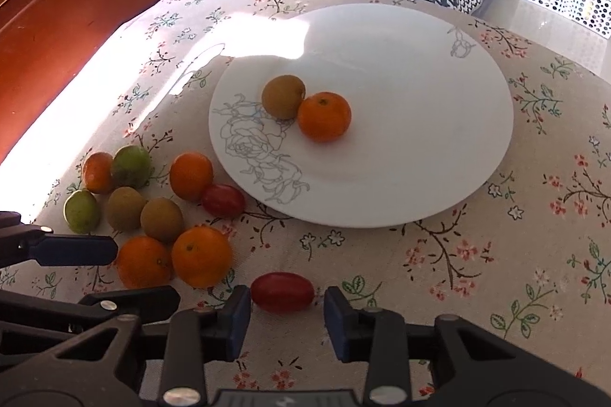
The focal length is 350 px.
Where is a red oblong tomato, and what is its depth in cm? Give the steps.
Location: (282, 292)
Edge pixels: (283, 271), (283, 314)
Size in pixels = 314 - 271 = 43 px
Actual size ~ 2.1 cm
Depth = focal length * actual size / size in pixels = 350 * 2.1 / 43 = 17.1 cm
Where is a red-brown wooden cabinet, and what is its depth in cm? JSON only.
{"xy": [30, 36], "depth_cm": 27.9}
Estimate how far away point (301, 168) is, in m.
0.203
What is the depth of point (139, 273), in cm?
17.7
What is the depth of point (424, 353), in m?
0.084
